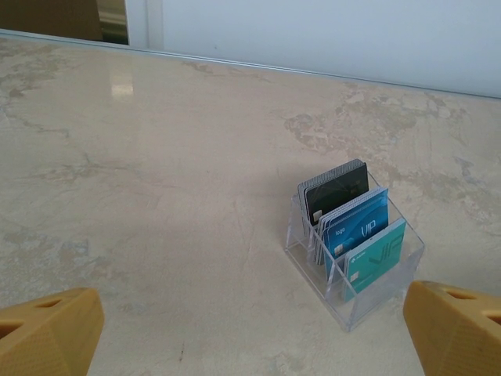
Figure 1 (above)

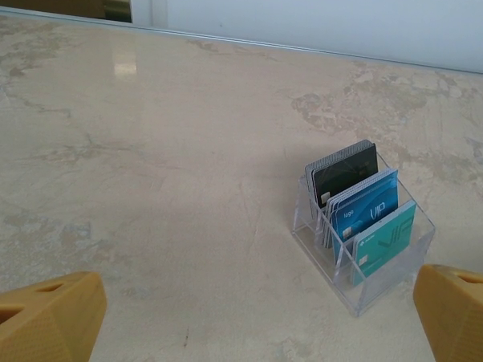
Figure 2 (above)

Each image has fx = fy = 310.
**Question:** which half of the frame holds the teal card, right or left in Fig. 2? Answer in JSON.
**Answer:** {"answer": "right"}

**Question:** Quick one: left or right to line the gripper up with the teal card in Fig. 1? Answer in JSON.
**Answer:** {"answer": "right"}

